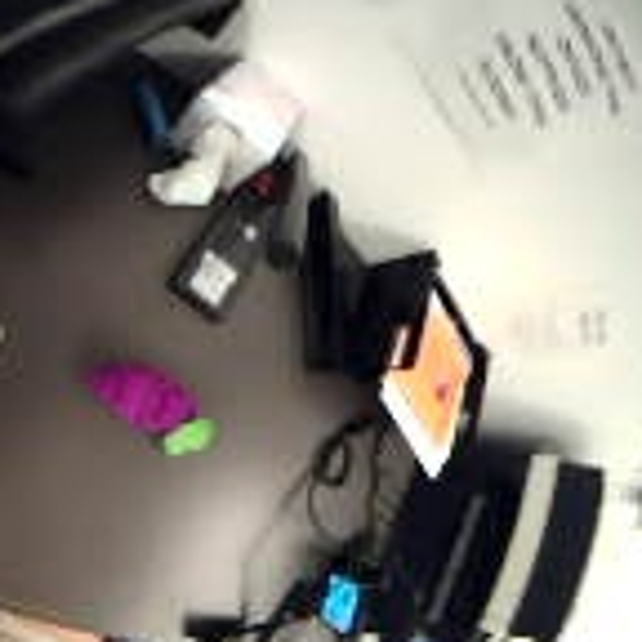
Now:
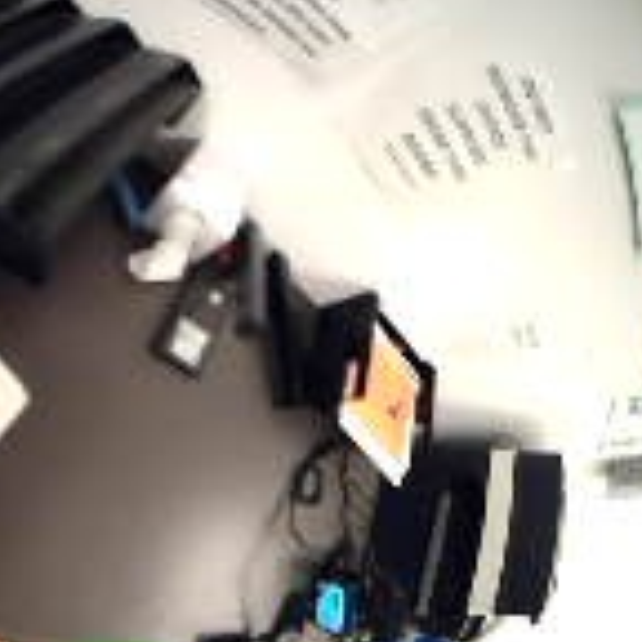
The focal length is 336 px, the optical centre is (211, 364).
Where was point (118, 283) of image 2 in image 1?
[138, 205]
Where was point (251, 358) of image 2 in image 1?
[284, 306]
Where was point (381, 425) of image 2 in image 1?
[426, 406]
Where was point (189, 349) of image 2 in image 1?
[213, 287]
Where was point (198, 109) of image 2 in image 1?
[238, 19]
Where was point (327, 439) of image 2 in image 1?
[363, 413]
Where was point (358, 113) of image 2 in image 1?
[425, 32]
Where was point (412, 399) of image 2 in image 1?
[461, 382]
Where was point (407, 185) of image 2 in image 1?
[480, 122]
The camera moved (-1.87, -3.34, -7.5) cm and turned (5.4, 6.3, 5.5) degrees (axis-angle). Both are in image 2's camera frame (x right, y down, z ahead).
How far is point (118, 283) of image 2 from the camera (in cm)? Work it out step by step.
Match in image 1: (138, 205)
Lens distortion: too large to triangulate
Estimated depth ≈ 47.7 cm
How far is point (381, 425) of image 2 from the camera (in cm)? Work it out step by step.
Match in image 1: (426, 406)
Lens distortion: too large to triangulate
Estimated depth ≈ 64.8 cm
